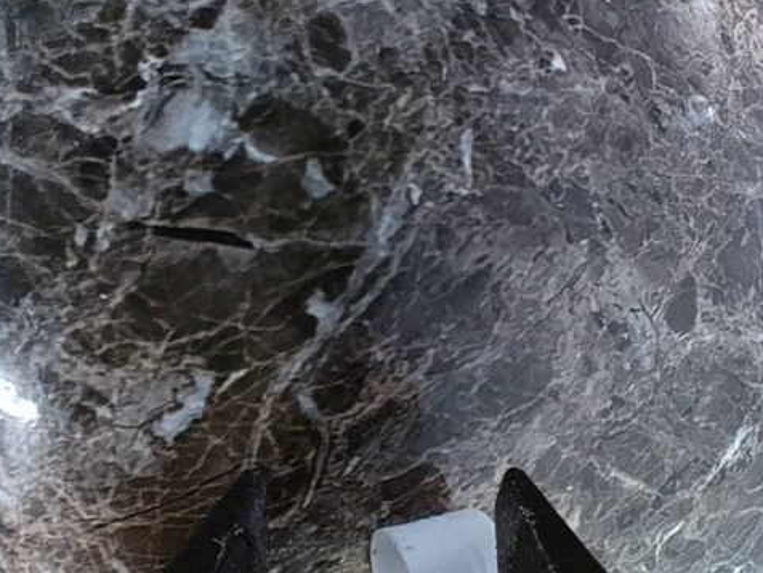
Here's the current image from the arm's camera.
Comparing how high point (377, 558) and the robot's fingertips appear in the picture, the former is lower.
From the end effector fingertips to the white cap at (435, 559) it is 0.022 metres.
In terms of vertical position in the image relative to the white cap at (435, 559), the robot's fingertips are further up.
